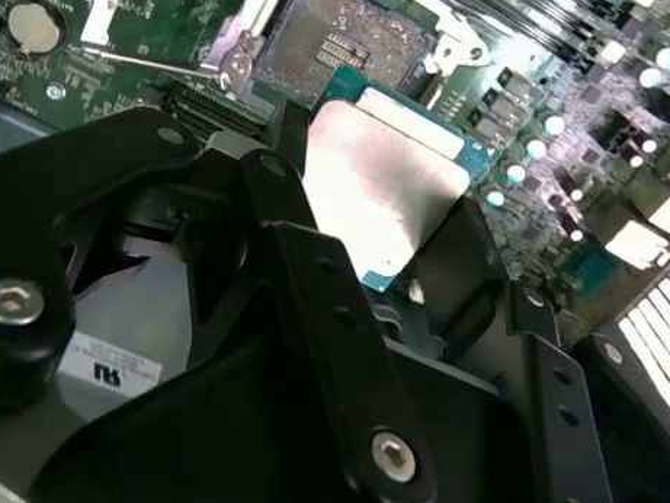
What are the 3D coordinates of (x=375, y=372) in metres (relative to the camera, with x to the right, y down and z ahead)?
(0.005, 0.015, 0.075)

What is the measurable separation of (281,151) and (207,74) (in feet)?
0.36

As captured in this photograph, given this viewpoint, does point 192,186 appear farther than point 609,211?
No

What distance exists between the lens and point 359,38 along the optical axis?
226mm

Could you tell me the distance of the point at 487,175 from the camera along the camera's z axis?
26.3 centimetres

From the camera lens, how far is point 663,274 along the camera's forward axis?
0.25 metres

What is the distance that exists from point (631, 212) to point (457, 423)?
0.668ft

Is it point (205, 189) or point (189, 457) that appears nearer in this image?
point (189, 457)

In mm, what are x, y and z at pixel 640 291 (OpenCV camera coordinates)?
(136, 18, 257)

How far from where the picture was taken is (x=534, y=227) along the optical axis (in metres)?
0.28

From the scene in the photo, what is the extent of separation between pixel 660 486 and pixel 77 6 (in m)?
0.24

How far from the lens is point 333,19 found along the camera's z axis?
222mm

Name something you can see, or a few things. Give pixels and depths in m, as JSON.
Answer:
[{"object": "cpu", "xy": [377, 160], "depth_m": 0.144}]

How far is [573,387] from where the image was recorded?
96 millimetres

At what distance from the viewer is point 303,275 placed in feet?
0.28

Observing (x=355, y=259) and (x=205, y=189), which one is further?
(x=355, y=259)

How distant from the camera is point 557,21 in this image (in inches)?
8.77

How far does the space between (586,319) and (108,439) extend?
262 millimetres
